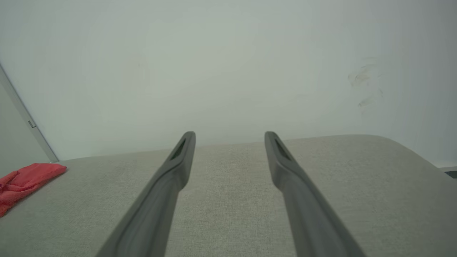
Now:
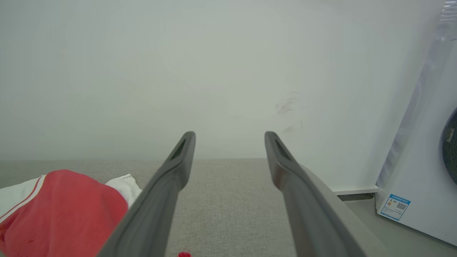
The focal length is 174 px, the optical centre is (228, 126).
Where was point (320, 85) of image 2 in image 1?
[402, 45]
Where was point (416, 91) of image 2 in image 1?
out of view
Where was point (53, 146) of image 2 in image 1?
[145, 141]
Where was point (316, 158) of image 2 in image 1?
[402, 131]
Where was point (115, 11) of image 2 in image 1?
[178, 15]
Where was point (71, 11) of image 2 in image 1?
[144, 25]
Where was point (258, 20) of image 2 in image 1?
out of view
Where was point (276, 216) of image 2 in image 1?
[370, 190]
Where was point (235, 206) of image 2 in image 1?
[323, 182]
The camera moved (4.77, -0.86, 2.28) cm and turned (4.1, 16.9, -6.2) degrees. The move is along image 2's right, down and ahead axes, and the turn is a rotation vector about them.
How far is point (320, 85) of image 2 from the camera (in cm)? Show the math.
Match in image 1: (402, 45)
Lens distortion: too large to triangulate
Estimated depth ≈ 63.6 cm
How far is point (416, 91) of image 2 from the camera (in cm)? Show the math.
Match in image 1: out of view, so can't triangulate
Estimated depth ≈ 68.5 cm
